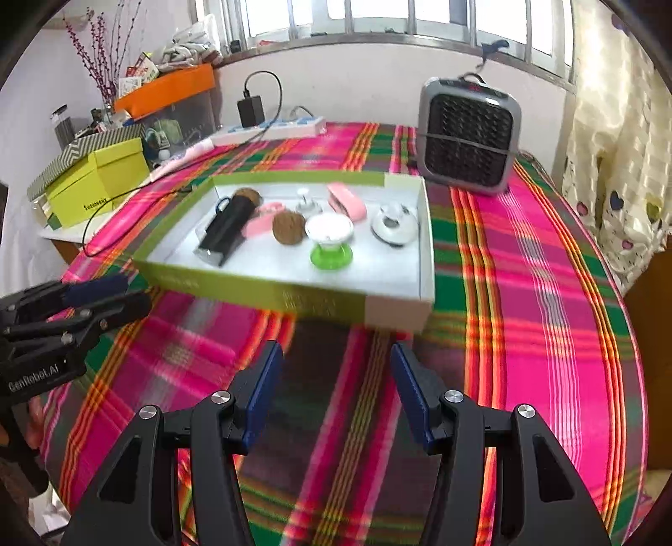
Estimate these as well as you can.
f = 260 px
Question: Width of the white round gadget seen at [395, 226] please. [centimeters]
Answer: 3.9 centimeters

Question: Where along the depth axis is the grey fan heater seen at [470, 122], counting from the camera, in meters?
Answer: 0.203 meters

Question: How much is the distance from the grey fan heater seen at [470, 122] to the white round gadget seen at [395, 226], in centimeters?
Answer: 14.9 centimeters

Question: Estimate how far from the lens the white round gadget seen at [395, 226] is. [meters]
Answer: 0.212 meters

